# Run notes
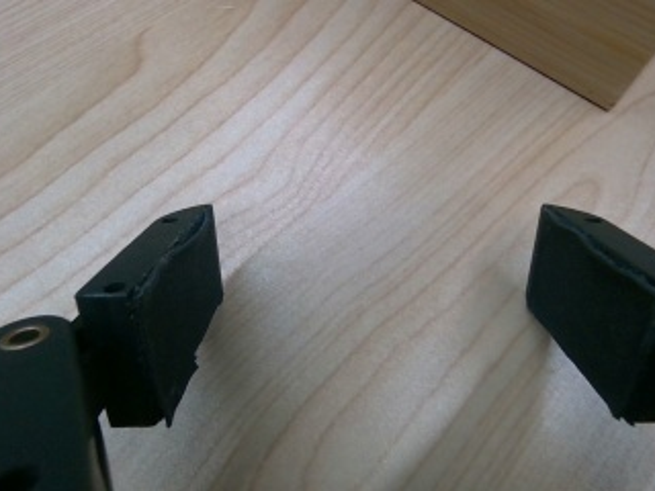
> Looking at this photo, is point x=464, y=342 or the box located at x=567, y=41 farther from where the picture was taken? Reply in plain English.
I think the box located at x=567, y=41.
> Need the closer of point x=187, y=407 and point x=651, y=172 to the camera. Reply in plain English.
Point x=187, y=407.
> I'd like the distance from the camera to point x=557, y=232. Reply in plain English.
It's 82 mm away.
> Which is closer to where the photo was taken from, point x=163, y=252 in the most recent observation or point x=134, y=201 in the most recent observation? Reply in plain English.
Closer: point x=163, y=252 in the most recent observation
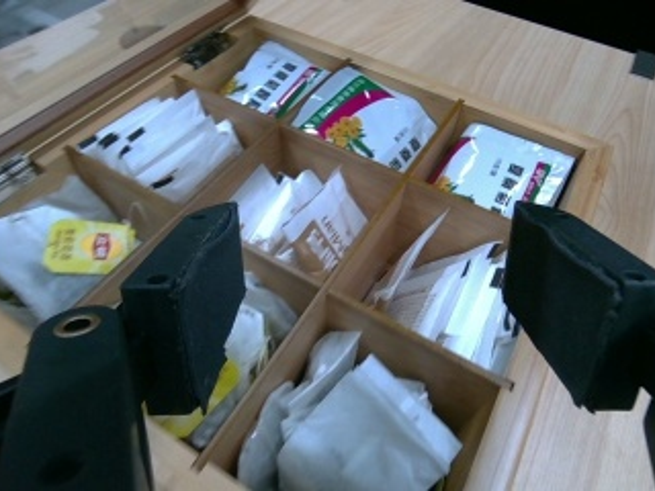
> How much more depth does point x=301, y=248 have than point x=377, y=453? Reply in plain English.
Approximately 58 mm.
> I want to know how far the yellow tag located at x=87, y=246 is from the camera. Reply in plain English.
That's 186 mm.
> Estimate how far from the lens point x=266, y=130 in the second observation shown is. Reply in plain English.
It's about 220 mm away.
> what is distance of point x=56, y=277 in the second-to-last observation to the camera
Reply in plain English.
The camera is 106 mm from point x=56, y=277 in the second-to-last observation.
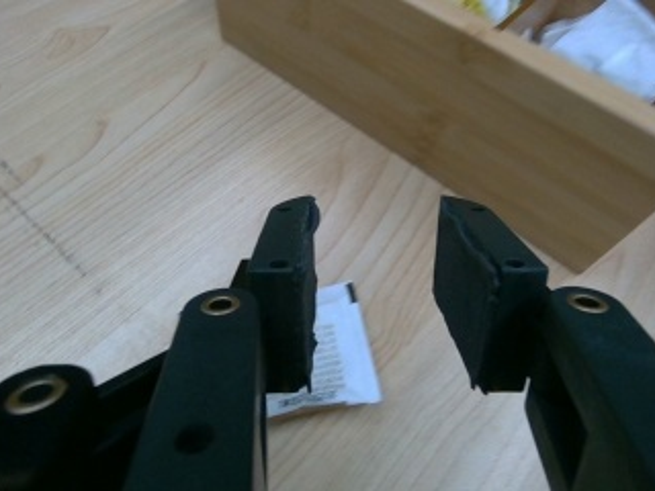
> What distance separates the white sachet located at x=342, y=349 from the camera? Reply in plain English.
Looks like 162 mm.
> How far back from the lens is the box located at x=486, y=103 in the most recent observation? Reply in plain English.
166 mm from the camera.
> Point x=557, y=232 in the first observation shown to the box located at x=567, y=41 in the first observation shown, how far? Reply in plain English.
Close to 67 mm.
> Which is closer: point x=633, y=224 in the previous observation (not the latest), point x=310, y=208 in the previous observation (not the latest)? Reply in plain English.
That would be point x=310, y=208 in the previous observation (not the latest).
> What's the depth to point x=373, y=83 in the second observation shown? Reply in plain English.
Maybe 246 mm.
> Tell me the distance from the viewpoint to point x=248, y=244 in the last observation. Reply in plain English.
Point x=248, y=244 in the last observation sits about 190 mm away.
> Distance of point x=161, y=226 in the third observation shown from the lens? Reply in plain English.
It's 193 mm away.
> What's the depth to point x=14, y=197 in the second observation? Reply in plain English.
Around 193 mm.
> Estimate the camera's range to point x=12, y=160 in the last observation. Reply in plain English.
Roughly 208 mm from the viewpoint.
